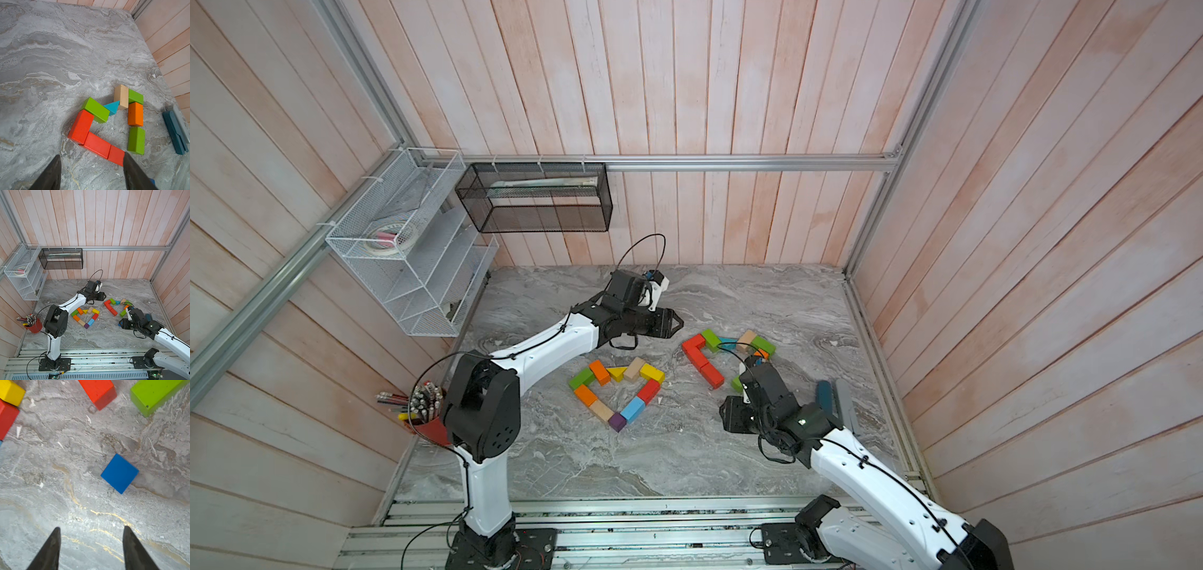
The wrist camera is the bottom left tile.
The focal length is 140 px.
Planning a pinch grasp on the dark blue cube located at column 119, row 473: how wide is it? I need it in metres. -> 0.030m
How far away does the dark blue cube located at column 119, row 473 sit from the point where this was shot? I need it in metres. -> 0.146m
